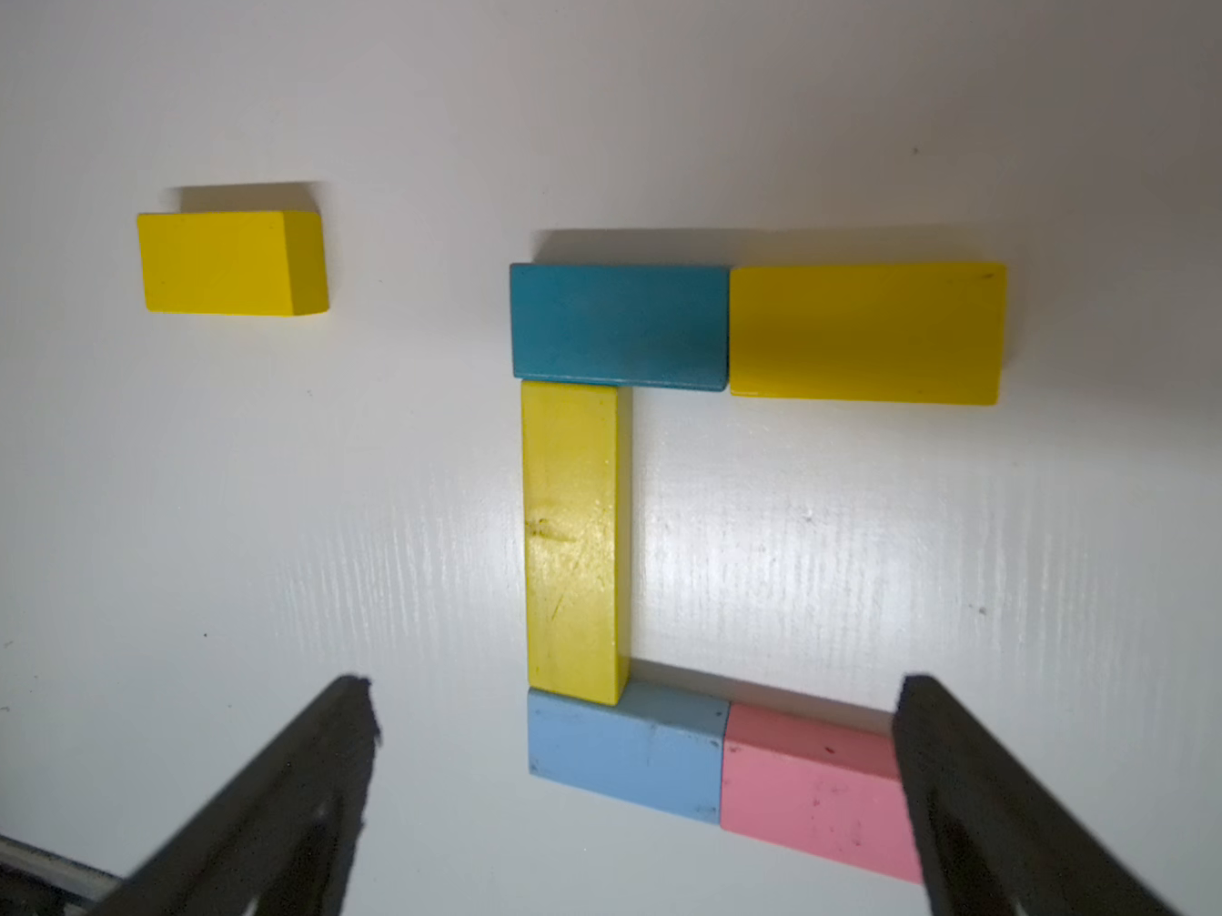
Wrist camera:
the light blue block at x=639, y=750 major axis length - 6 centimetres
